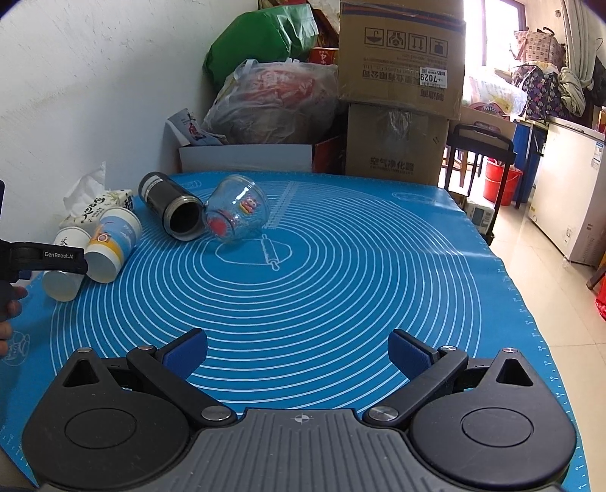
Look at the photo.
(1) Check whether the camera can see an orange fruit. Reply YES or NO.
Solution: NO.
(2) Please verify whether the lens is less than 1000 mm from point [120, 176]. Reply YES or NO.
Solution: YES.
(3) Say which is nearer to the lens: point [256, 374] or the mat at [340, 272]. Reply in plain English. If something is missing from the image, reply not visible.
Solution: Point [256, 374], it seems.
(4) Is point [508, 285] out past 200 mm from the camera? Reply YES or NO.
Solution: YES.
